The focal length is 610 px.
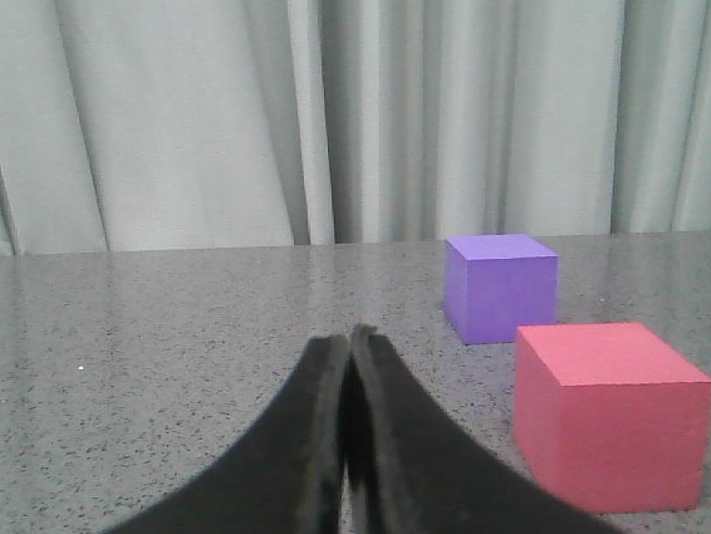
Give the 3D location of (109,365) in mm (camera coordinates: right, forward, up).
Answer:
(-159, 402, -63)

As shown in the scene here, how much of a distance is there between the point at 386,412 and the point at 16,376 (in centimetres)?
37.4

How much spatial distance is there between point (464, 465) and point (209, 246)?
62.5 cm

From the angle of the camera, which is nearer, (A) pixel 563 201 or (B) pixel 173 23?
(B) pixel 173 23

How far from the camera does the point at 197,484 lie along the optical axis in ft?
0.226

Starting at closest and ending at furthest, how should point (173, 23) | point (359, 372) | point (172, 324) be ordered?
point (359, 372) → point (172, 324) → point (173, 23)

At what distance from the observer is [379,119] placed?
642 mm

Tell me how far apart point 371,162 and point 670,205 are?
13.33 inches

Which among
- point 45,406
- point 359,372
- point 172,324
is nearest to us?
point 359,372

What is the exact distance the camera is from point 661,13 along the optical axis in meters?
0.626

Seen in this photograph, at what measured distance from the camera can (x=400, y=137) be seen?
66.9 centimetres

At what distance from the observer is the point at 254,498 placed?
0.066 meters

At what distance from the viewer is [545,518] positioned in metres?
0.063

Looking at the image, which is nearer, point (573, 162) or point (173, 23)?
point (173, 23)

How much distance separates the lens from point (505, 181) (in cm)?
71.1

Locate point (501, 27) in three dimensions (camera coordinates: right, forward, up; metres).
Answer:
(0.155, 0.646, 0.254)

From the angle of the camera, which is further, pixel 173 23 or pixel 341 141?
pixel 341 141

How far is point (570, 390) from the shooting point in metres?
0.245

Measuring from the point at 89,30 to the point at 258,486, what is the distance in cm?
64.4

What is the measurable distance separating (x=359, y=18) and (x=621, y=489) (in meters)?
0.507

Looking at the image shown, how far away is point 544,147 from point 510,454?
0.452 m

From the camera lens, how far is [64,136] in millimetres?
617

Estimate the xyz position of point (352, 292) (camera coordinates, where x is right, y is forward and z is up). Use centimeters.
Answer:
(-0.3, 52.4, -2.1)
